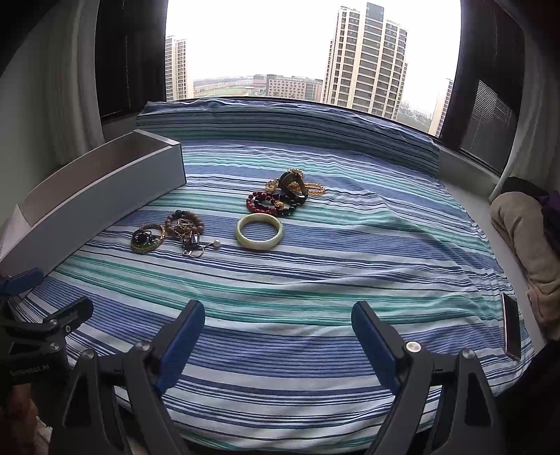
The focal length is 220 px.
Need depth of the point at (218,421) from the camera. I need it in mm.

150 mm.

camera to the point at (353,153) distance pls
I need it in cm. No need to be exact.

64 cm.

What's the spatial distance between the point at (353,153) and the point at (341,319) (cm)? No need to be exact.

58 cm.

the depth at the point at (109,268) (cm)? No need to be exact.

26 cm.

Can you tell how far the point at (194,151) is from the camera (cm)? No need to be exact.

59 cm.

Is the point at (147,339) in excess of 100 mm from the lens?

Yes.

